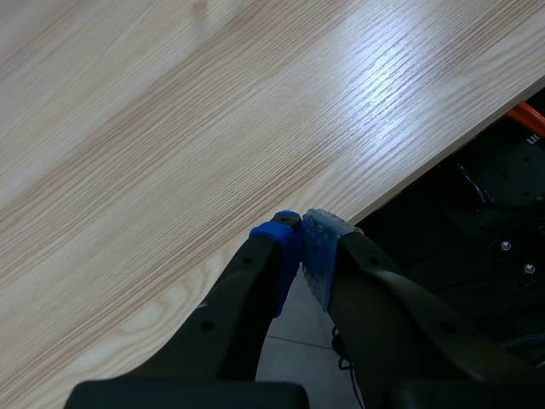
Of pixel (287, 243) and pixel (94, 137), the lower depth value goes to pixel (287, 243).
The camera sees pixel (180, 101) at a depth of 27.2 cm.
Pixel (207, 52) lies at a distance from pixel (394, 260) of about 30.0 cm.
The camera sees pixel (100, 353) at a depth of 22.8 cm.
